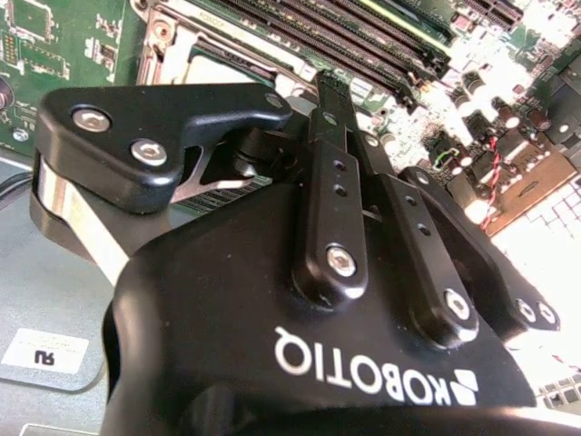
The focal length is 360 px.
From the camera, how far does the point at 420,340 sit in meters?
0.067

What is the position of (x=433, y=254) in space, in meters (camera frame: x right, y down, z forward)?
(0.031, 0.008, 0.078)

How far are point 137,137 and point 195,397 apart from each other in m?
0.052

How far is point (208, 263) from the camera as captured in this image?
0.060 metres

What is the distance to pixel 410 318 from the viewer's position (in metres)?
0.070

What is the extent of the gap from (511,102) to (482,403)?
0.568ft

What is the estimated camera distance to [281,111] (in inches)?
4.21

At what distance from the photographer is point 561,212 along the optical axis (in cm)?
17.5

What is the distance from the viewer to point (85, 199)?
7.0 centimetres

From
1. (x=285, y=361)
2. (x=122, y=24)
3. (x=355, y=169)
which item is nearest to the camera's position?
(x=285, y=361)

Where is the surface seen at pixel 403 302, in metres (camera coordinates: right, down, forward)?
(0.023, 0.017, 0.073)

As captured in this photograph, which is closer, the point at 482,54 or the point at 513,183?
the point at 482,54

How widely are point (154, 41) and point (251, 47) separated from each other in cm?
4.4

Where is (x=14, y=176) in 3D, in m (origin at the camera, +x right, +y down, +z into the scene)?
(-0.162, -0.024, 0.210)

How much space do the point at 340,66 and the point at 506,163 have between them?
0.104 meters

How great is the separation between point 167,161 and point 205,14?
0.116m

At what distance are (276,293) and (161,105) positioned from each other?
5.3cm

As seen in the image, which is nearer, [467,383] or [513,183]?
[467,383]

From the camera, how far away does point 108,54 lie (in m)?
0.173

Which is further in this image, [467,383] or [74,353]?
[74,353]

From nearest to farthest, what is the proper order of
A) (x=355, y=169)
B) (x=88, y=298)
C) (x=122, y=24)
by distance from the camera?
(x=355, y=169) → (x=122, y=24) → (x=88, y=298)

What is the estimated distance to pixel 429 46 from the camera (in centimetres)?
16.4

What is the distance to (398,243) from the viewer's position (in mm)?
82
